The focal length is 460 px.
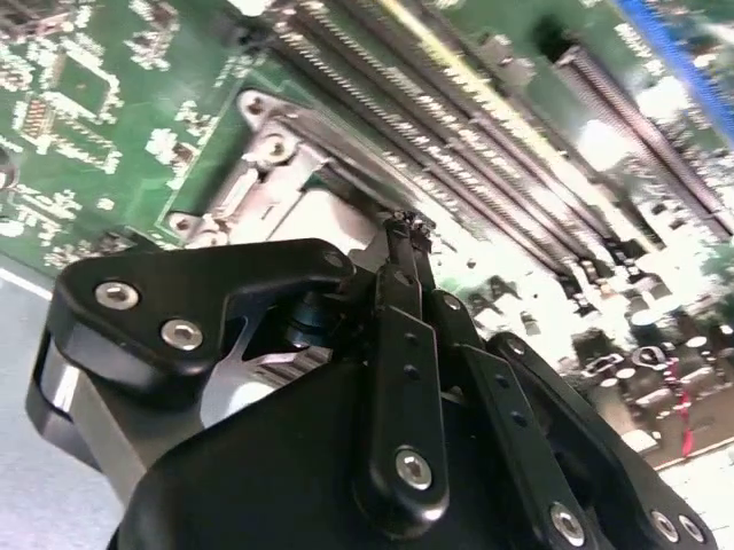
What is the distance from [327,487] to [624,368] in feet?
0.553

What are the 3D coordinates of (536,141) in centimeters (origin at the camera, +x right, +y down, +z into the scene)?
(5.3, -4.1, 13.9)

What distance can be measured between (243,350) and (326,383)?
27mm

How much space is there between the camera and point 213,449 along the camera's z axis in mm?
61

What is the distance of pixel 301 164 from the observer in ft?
0.471

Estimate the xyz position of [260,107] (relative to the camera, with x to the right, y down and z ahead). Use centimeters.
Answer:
(-3.2, -5.1, 13.9)

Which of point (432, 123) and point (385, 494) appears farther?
point (432, 123)

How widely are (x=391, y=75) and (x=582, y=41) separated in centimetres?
5.1

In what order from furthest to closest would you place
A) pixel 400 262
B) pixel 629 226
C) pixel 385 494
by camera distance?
pixel 629 226, pixel 400 262, pixel 385 494

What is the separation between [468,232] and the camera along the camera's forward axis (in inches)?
6.39

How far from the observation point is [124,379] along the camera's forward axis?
0.069 meters

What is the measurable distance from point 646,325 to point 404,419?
15.7 centimetres

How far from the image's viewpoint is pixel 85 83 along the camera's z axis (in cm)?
13.9

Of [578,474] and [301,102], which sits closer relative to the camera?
[578,474]

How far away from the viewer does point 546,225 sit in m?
0.157

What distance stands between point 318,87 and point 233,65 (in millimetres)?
26

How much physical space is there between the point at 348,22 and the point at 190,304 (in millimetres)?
88

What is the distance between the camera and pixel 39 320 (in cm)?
17.9

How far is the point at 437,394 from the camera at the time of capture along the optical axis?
0.263ft

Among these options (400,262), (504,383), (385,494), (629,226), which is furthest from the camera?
(629,226)

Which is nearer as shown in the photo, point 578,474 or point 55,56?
point 578,474

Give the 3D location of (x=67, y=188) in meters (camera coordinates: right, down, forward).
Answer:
(-0.108, -0.030, 0.162)

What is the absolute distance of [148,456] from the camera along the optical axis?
0.208 ft
